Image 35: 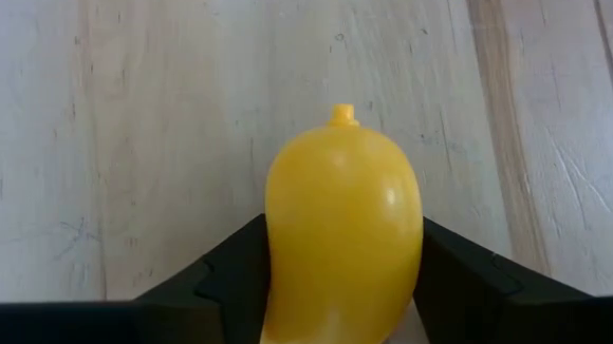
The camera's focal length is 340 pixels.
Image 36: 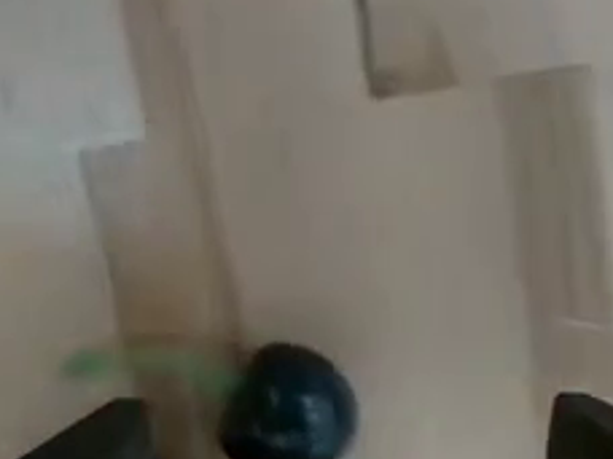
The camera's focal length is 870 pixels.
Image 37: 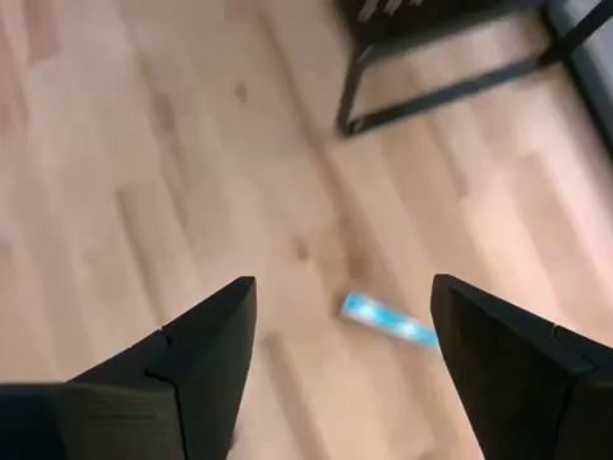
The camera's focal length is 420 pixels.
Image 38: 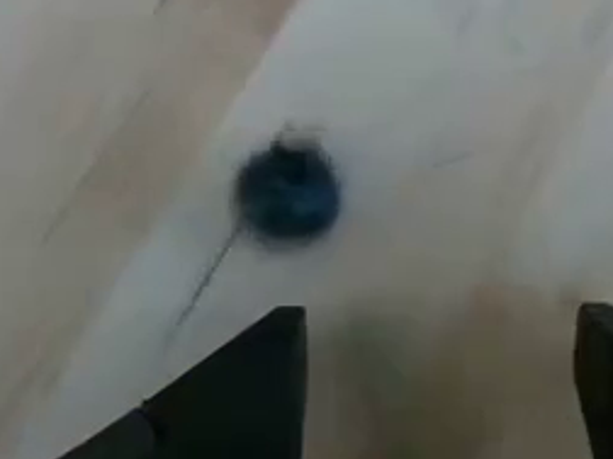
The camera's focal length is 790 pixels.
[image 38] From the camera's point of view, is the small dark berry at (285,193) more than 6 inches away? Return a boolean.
false

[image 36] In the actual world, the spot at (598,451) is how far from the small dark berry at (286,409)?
2.7 inches

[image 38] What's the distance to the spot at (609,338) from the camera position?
3.6 inches

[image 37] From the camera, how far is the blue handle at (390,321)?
12.7 inches

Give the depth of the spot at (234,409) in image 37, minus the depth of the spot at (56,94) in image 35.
-1.2 inches

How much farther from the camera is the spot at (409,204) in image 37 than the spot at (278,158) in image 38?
9.2 inches

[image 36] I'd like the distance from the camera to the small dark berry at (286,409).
6.0 inches

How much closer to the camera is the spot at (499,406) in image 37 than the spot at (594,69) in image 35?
1.5 inches

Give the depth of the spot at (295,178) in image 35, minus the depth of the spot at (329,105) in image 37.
-10.6 inches

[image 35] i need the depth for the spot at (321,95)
4.5 inches

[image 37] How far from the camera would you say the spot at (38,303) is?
12.8 inches

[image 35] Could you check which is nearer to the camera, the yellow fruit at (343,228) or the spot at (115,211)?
the yellow fruit at (343,228)

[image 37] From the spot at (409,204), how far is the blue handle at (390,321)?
3.8 inches

